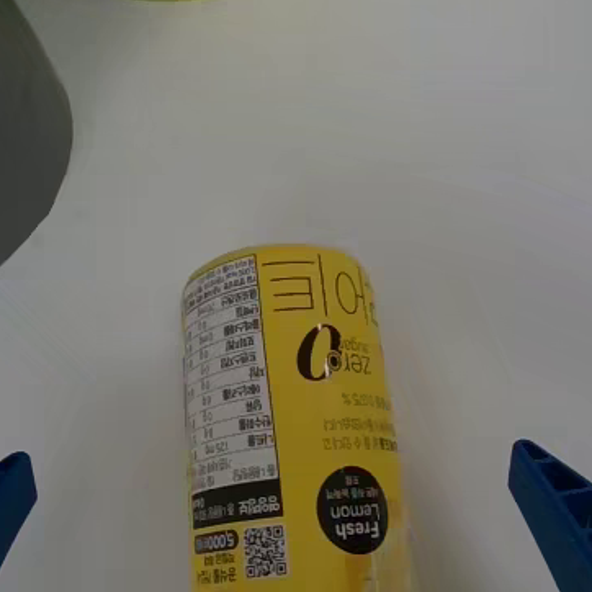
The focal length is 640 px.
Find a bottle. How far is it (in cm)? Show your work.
Pixel: (304, 509)
Endpoints: (190, 531), (406, 522)
Apparent size = sqrt((406 - 190)**2 + (531 - 522)**2) = 216 px
Physical size ~ 5.9 cm
Depth = focal length * physical size / apparent size = 640 * 5.9 / 216 = 17.5 cm
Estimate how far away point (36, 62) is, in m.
0.271
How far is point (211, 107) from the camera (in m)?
0.296
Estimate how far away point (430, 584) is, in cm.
19.5
